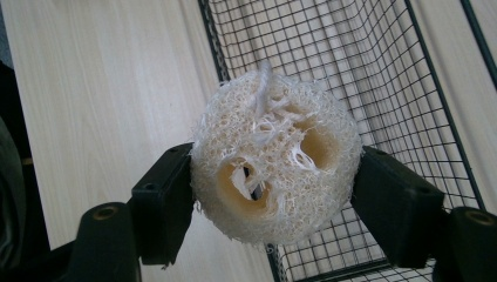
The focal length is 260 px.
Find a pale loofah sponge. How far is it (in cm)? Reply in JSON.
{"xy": [277, 147], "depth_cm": 7.3}
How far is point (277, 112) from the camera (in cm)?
7.3
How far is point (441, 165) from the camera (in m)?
0.240
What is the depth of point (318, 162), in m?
0.077
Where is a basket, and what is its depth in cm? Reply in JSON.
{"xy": [346, 44], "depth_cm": 26.0}
